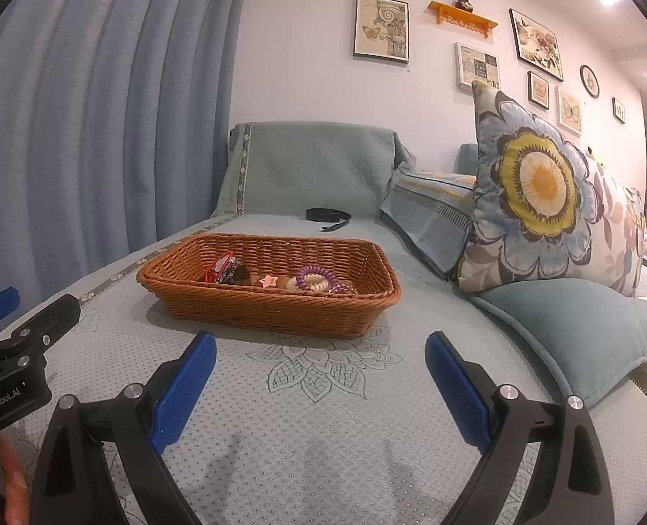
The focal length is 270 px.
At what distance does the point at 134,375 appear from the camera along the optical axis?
190 mm

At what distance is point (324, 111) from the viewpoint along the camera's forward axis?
124.7cm

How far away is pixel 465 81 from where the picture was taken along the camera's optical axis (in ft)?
3.689

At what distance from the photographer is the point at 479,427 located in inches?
2.27

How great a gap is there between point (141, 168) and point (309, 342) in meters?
0.768

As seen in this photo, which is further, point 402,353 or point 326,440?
point 402,353

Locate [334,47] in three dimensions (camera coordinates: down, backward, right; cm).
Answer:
(-115.3, -112.4, 6.0)

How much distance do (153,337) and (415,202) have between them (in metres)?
0.797

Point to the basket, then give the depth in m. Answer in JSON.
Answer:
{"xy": [272, 315], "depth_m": 0.268}

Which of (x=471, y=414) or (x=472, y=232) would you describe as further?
(x=472, y=232)

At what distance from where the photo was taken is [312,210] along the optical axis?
110.8cm

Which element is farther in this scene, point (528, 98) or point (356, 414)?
point (528, 98)

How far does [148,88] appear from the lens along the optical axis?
22.81 inches

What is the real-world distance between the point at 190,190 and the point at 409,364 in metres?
1.073

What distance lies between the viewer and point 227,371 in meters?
0.219

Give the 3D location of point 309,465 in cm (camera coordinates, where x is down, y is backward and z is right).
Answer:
(13.0, -13.9, -0.9)

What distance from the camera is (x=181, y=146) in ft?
2.693

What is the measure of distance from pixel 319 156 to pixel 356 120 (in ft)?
1.092
